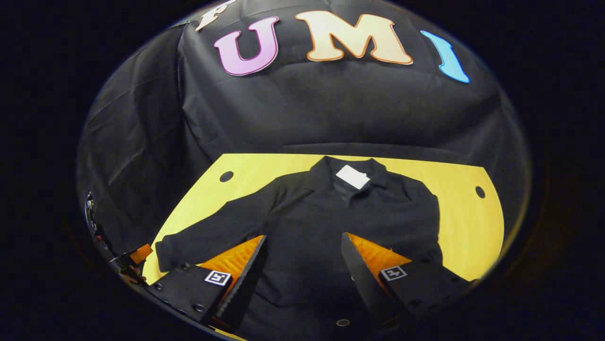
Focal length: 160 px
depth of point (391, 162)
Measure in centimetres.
about 39.9 centimeters

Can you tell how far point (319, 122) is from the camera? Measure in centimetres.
about 52.9 centimeters

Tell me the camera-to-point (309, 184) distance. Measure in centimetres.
about 37.5 centimeters

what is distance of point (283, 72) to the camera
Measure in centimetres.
about 40.2 centimeters

